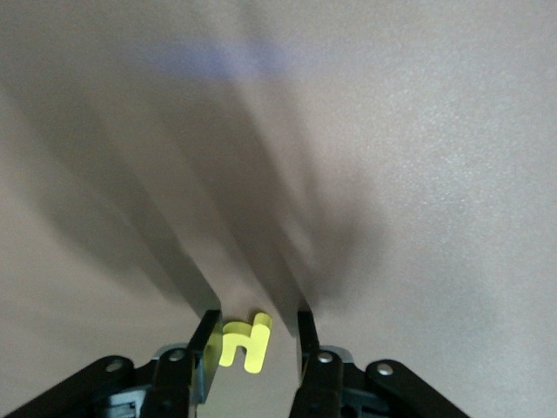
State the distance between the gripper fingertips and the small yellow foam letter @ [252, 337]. The gap is 11 mm.
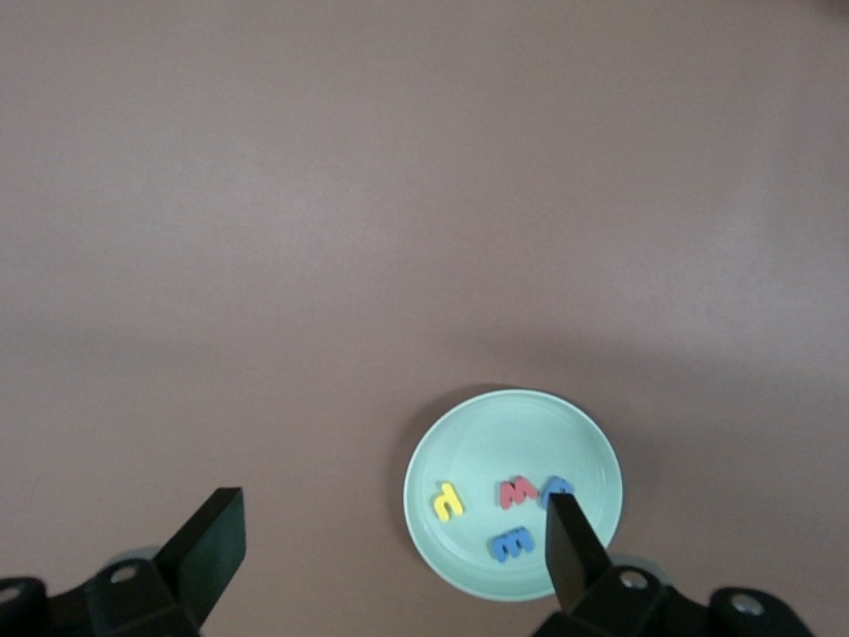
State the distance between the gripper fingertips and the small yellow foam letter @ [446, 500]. The gap is 333 mm.
